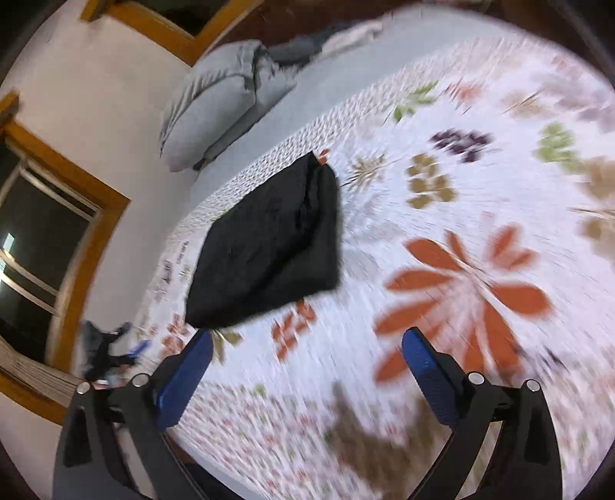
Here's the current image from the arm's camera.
Identify whichever of the spot at (x=252, y=414) and the spot at (x=120, y=228) lies farther from the camera.
The spot at (x=120, y=228)
In the actual world, the spot at (x=411, y=177) is how far from the spot at (x=363, y=263)?
About 13.7 centimeters
Do you have the grey pillows in sight?
Yes
